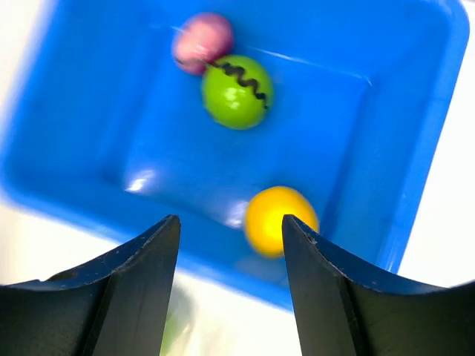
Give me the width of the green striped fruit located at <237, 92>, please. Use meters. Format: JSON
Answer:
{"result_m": 0.081}
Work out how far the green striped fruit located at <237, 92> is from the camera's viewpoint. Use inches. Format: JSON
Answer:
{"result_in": 12.0}
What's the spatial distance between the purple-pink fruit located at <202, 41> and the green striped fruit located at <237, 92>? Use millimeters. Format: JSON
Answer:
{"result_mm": 83}
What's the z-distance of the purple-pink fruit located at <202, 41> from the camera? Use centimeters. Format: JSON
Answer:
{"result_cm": 33.0}
